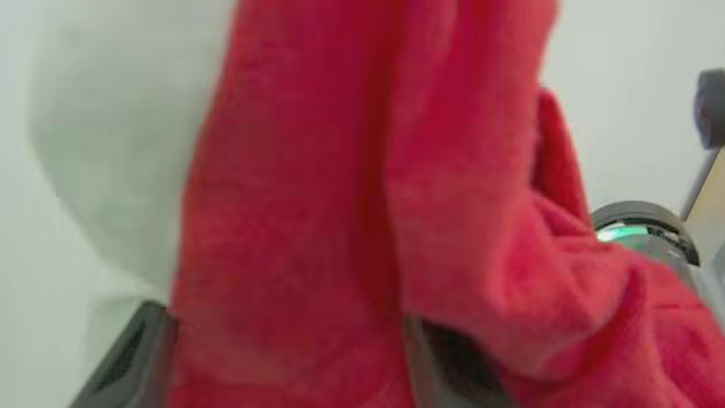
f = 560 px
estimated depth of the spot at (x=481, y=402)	7.9 cm
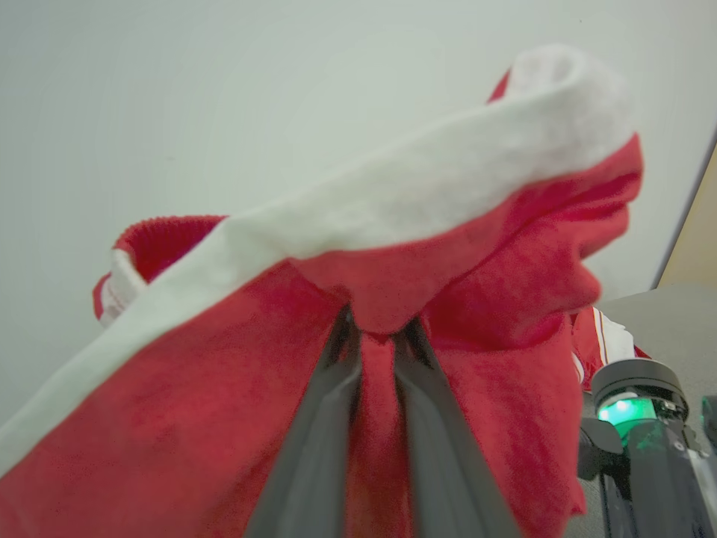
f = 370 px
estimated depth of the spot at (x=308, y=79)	59.5 cm
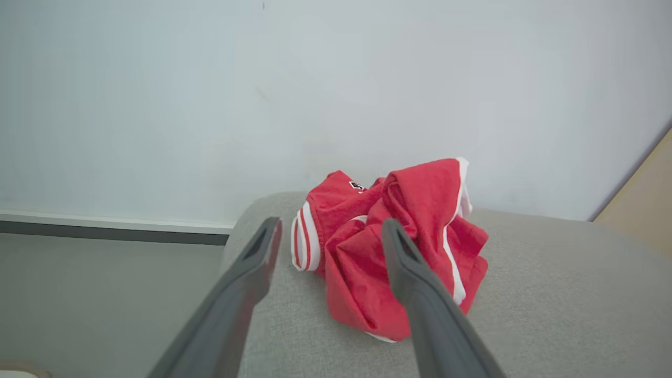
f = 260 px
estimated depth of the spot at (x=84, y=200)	59.0 cm
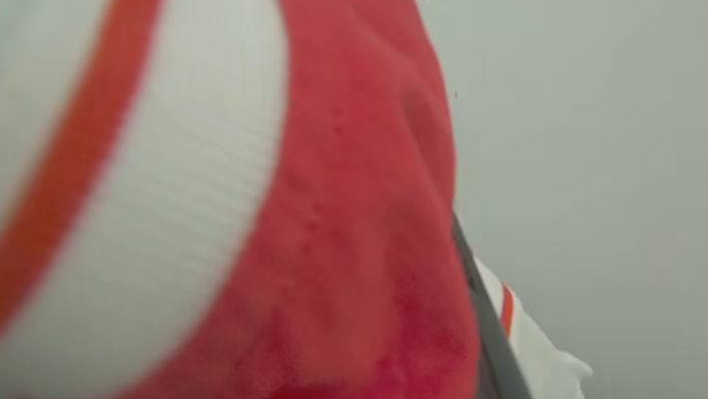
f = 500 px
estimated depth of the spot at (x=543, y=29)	58.6 cm
